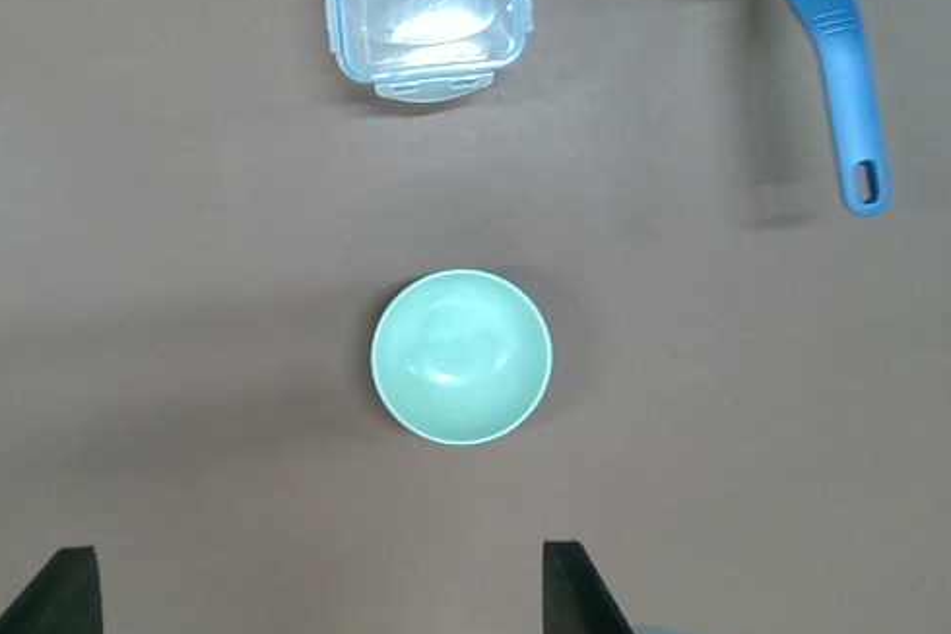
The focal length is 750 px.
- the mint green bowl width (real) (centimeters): 13.8
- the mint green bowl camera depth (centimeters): 60.6
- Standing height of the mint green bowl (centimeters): 2.5
